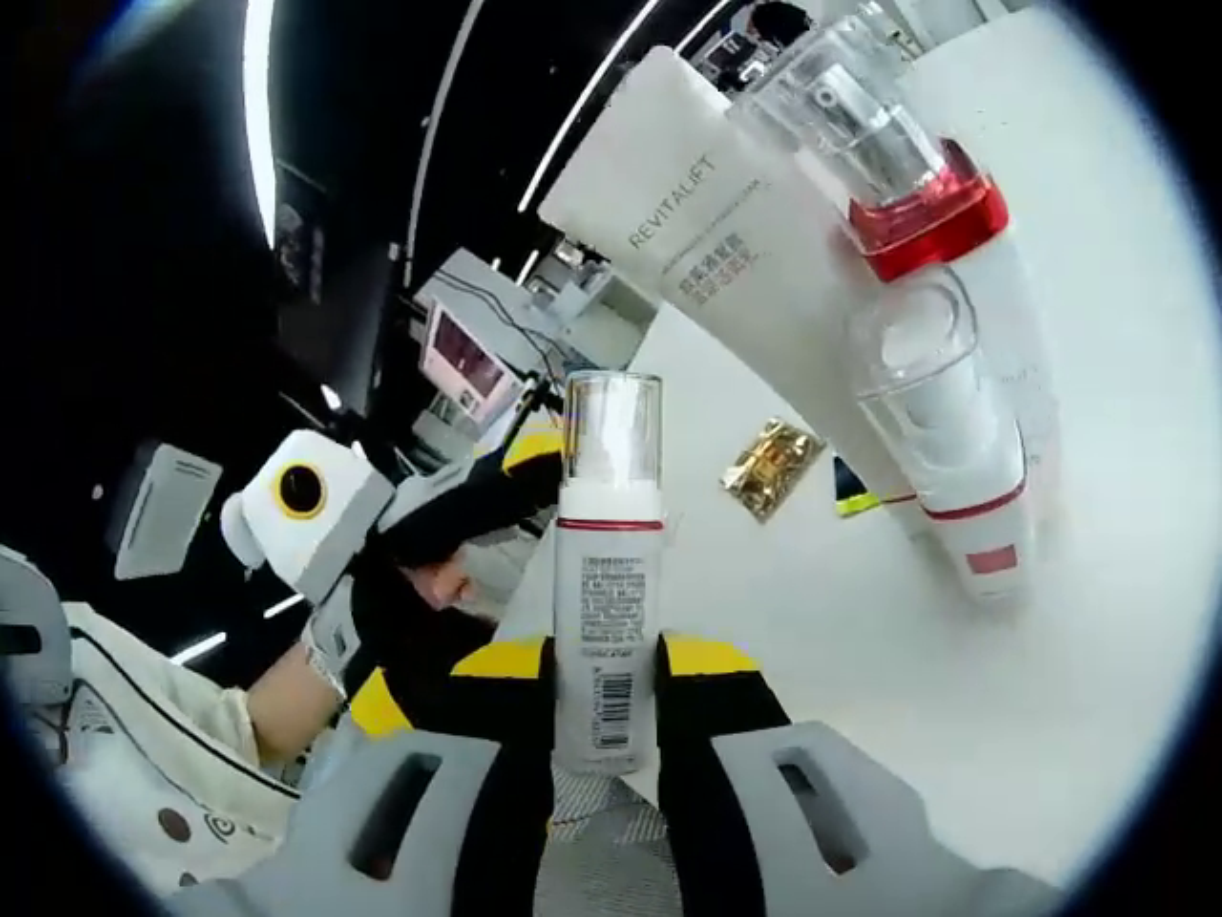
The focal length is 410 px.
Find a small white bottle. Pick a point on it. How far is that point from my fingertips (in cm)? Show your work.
Where the fingertips would meet: pixel (638, 625), depth ≈ 12.8 cm
Small white bottle: pixel (608, 524), depth ≈ 10.2 cm
Forward = object depth − fingertip depth = 10.2 − 12.8 = -2.6 cm
Right of the fingertips ≈ -1.0 cm
Down from the fingertips ≈ -3.9 cm
Total distance = √(forward² + right² + down²) = √((-2.6)² + (-1.0)² + (-3.9)²) = 4.8 cm
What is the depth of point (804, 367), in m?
0.099
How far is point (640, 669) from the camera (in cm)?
10.0
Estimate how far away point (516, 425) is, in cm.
70.2
